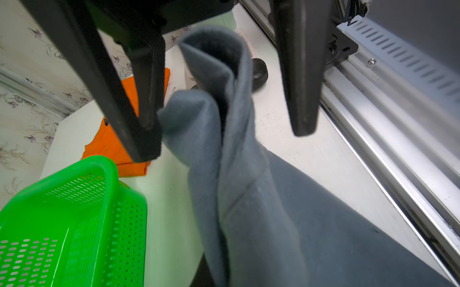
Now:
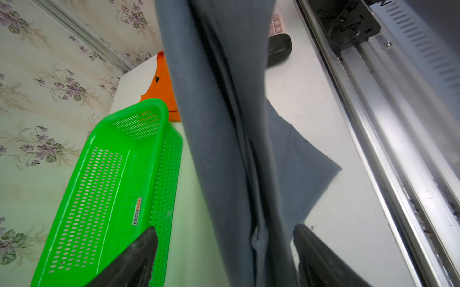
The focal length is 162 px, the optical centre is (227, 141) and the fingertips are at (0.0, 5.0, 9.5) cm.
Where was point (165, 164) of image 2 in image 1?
[120, 248]
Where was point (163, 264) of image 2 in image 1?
out of view
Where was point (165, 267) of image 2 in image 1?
out of view
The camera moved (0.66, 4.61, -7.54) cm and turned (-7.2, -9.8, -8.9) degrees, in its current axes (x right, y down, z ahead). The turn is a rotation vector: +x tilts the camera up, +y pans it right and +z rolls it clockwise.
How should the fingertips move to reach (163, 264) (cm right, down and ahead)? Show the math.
Match in image 1: out of view, so can't triangulate
Depth ≈ 27.6 cm
Right of the camera ≈ -10.9 cm
Down from the camera ≈ 19.7 cm
From the fingertips = (right, down, depth) − fingertips = (-10.9, 19.7, 27.6) − (0.0, 5.0, 9.5) = (-10.9, 14.7, 18.1) cm
Between the fingers? no
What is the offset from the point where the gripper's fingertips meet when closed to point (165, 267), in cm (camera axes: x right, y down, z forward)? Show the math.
Match in image 1: out of view, so can't triangulate
Depth ≈ 27.9 cm
Right of the camera ≈ -10.7 cm
Down from the camera ≈ 20.5 cm
From the fingertips = (right, down, depth) − fingertips = (-10.7, 20.5, 27.9) − (0.0, 5.0, 9.5) = (-10.7, 15.5, 18.4) cm
Between the fingers? no
